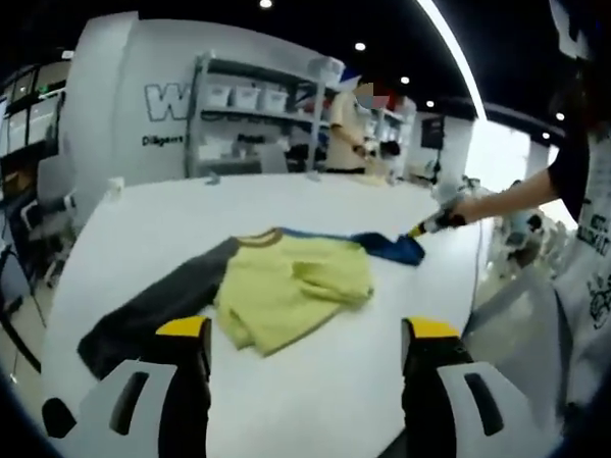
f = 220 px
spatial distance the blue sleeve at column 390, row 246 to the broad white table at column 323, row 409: 43 cm.
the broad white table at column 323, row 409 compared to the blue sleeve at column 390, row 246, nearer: The broad white table.
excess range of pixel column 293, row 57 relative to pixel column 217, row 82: 45 cm.
